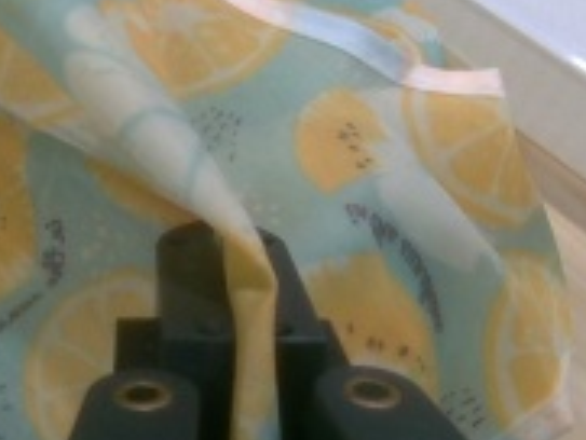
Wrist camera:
1. does the spot at (95, 302) sit further than 20 cm away from the lens
No.
2. Which has the larger depth value, the spot at (519, 88) or the spot at (218, 338)? Answer in a sentence.
The spot at (519, 88) is farther.
3. Based on this photo, what's the distance between the cloth at pixel (237, 266) and the spot at (244, 270)? Use cm. Tell me briefly.
Somewhere around 0.1 cm.
